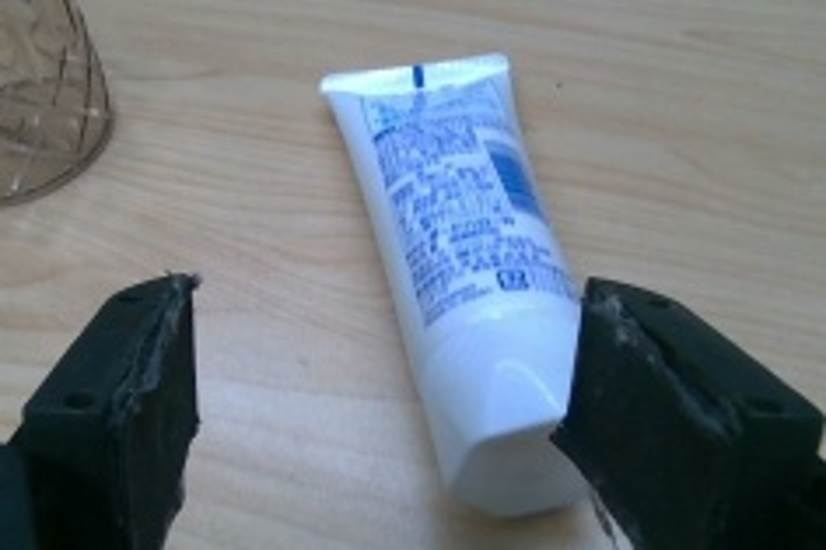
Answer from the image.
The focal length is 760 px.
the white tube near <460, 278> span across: 3.7 cm
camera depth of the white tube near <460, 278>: 16.0 cm
